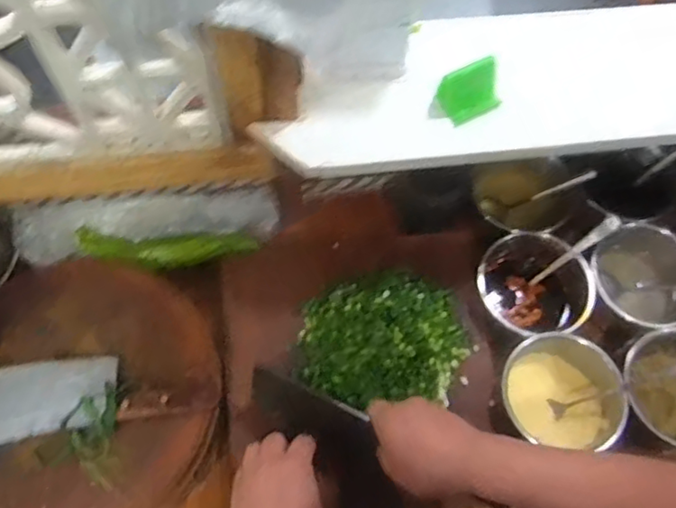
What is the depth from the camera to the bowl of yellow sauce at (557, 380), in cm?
71.4
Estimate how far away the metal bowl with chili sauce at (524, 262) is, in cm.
77.8
